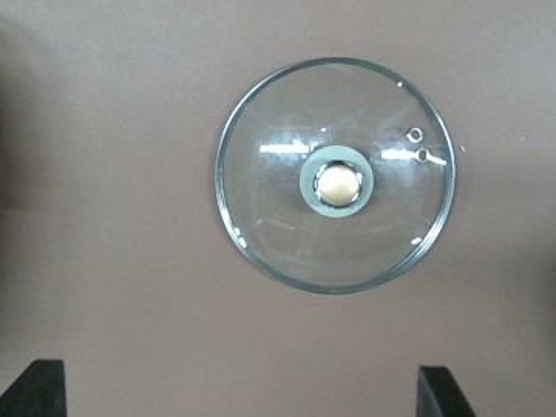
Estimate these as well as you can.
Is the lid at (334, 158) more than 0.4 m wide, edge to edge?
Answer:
no
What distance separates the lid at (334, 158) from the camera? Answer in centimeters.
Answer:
56.4 cm
